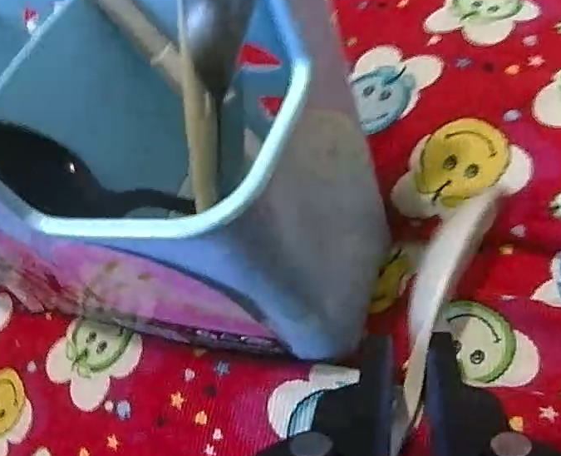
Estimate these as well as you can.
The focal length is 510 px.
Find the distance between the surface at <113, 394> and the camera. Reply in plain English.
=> The surface at <113, 394> sits about 151 millimeters away.
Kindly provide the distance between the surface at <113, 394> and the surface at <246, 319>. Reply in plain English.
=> They're about 69 millimeters apart.
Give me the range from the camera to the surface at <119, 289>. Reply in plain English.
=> 117 millimeters or so.
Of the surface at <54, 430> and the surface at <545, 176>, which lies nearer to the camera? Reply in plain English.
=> That would be the surface at <545, 176>.
